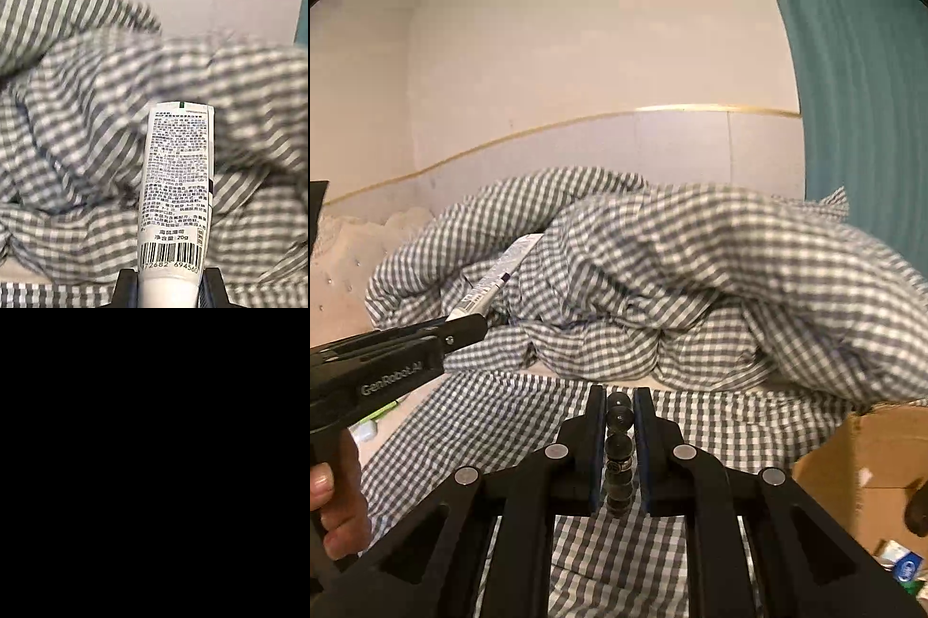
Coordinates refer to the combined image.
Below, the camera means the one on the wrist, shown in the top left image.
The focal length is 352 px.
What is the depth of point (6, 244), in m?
0.446
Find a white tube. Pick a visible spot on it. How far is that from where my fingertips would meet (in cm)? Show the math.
Where the fingertips would meet: at (167, 282), depth ≈ 13.1 cm
White tube: at (176, 217), depth ≈ 12.9 cm
Ahead = object depth - fingertip depth = 12.9 - 13.1 = -0.2 cm
Right of the fingertips ≈ 0.3 cm
Down from the fingertips ≈ -2.5 cm
Total distance = √(ahead² + right² + down²) = √((-0.2)² + 0.3² + (-2.5)²) = 2.5 cm
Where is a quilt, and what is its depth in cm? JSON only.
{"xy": [79, 154], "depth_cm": 38.3}
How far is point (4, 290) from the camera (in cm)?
42.6
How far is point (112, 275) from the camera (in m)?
0.447
